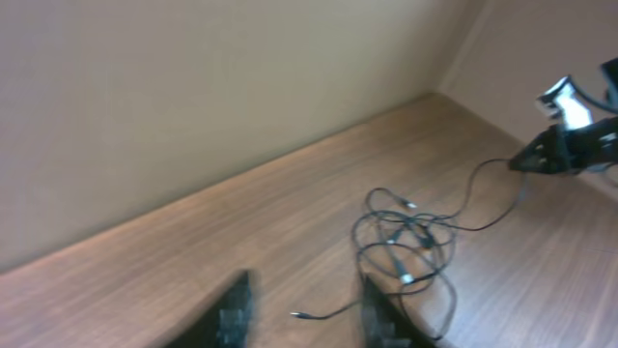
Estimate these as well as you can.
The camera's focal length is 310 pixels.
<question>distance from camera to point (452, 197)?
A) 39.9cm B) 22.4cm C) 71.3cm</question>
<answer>C) 71.3cm</answer>
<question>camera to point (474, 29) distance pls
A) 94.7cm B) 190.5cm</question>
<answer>A) 94.7cm</answer>
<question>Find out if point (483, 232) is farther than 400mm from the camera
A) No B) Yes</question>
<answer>B) Yes</answer>
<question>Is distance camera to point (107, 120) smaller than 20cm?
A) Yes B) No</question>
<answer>B) No</answer>
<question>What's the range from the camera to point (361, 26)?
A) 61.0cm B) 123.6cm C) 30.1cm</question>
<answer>A) 61.0cm</answer>
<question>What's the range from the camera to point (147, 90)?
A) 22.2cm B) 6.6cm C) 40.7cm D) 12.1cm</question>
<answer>C) 40.7cm</answer>
